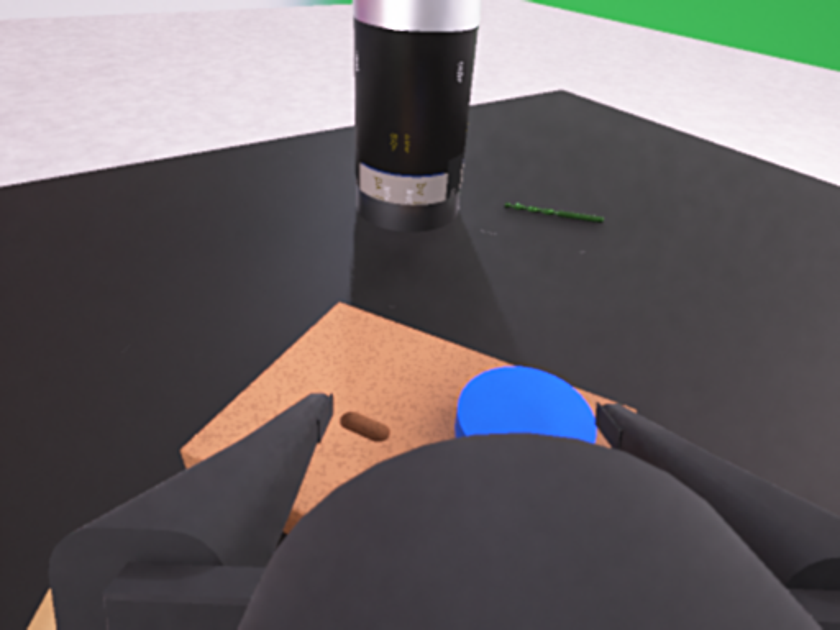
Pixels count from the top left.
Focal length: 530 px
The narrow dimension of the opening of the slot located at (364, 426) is 0.7 centimeters.
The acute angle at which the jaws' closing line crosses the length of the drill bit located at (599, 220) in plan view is 11 degrees.
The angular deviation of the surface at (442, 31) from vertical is 1 degree.
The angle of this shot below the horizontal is 38 degrees.
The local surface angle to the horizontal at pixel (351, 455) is 0 degrees.
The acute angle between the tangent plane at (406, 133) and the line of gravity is 0 degrees.
